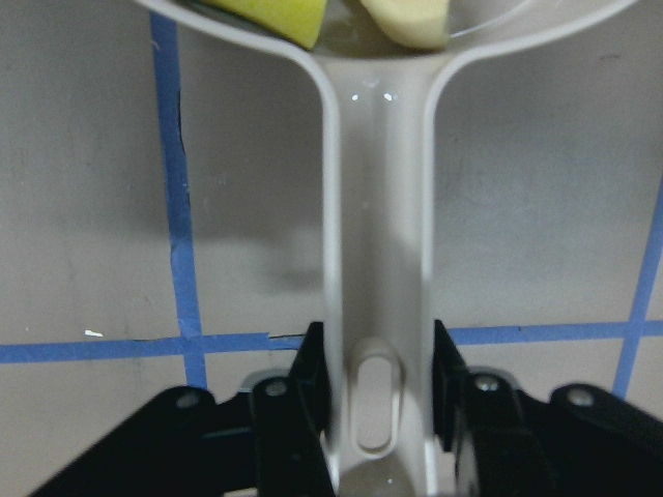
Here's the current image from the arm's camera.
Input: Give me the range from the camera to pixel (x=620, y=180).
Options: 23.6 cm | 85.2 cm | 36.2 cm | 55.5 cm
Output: 23.6 cm
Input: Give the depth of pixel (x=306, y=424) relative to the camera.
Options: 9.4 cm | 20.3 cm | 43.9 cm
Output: 9.4 cm
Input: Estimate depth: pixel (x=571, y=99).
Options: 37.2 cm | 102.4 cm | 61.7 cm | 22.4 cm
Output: 22.4 cm
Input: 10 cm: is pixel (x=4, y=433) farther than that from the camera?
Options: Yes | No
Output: Yes
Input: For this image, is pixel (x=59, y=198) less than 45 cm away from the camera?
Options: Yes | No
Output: Yes
